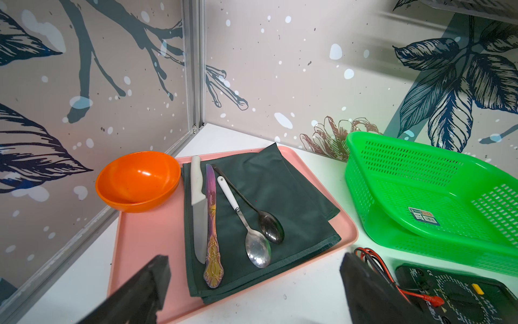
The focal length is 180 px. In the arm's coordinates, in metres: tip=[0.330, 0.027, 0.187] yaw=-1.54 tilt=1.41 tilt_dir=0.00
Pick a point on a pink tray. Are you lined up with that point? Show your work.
Pink tray: pixel (140, 238)
Spot straight below the gripper: below the picture
Offset right in the picture ≈ -0.139 m
Offset up in the picture ≈ 0.102 m
Picture right, in the arm's axes = (cos(yaw), sin(yaw)) = (cos(-1.54), sin(-1.54)) = (0.031, -1.000)
Picture up, in the arm's axes = (-sin(yaw), cos(yaw)) = (1.000, 0.031)
Move = offset right × picture right + offset up × picture up = -0.139 × (0.031, -1.000) + 0.102 × (1.000, 0.031) = (0.098, 0.142) m
New position = tip + move = (0.330, 0.027) + (0.098, 0.142) = (0.428, 0.169) m
Length of the move = √(0.098² + 0.142²) = 0.173 m
Lined up (within 0.02 m)? 0.173 ≥ 0.02, so no
